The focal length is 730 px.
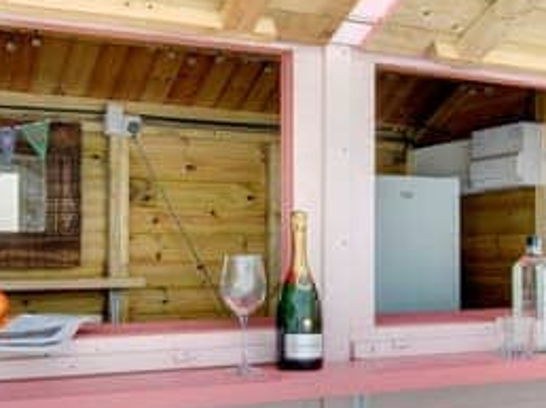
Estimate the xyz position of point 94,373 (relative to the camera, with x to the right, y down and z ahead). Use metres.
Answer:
(-0.35, 0.33, 1.39)

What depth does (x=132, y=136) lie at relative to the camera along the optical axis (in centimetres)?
378

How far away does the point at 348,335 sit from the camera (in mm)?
1690

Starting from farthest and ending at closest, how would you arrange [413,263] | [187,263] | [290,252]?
[187,263] → [413,263] → [290,252]

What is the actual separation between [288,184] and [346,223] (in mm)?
162

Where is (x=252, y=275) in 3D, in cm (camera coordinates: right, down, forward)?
(-4, 14, 144)

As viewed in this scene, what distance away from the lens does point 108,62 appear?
360 centimetres

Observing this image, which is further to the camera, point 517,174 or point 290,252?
point 517,174

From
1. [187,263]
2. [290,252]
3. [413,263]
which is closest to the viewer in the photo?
[290,252]

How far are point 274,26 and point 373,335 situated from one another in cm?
73

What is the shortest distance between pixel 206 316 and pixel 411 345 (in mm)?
2275

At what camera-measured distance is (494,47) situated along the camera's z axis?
74.1 inches

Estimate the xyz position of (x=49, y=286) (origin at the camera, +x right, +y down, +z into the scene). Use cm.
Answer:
(-107, 39, 338)

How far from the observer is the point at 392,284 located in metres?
3.19

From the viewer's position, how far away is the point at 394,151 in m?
4.56

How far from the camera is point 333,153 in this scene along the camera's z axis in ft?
5.63

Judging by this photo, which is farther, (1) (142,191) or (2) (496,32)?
(1) (142,191)

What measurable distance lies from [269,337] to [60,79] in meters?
2.42

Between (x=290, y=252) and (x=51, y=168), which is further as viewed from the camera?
(x=51, y=168)

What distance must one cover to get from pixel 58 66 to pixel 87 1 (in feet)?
7.41

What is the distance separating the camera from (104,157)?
3734mm

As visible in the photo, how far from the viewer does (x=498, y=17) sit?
1792mm

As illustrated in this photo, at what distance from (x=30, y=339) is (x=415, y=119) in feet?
11.7
